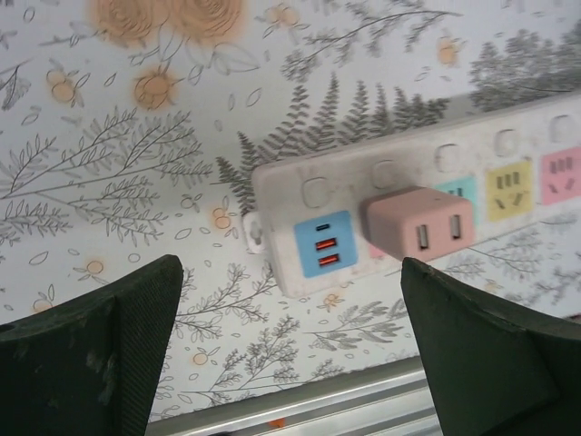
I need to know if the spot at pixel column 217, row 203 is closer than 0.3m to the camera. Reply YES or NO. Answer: YES
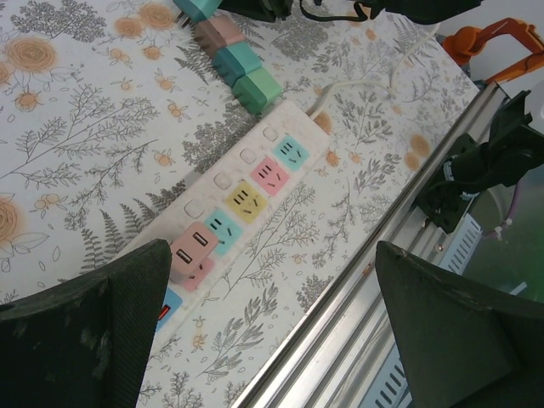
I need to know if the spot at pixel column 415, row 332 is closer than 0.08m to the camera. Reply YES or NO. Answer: NO
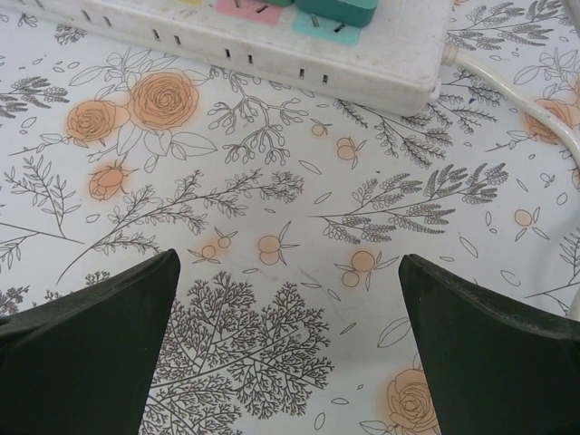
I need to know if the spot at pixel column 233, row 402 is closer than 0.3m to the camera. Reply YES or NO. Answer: YES
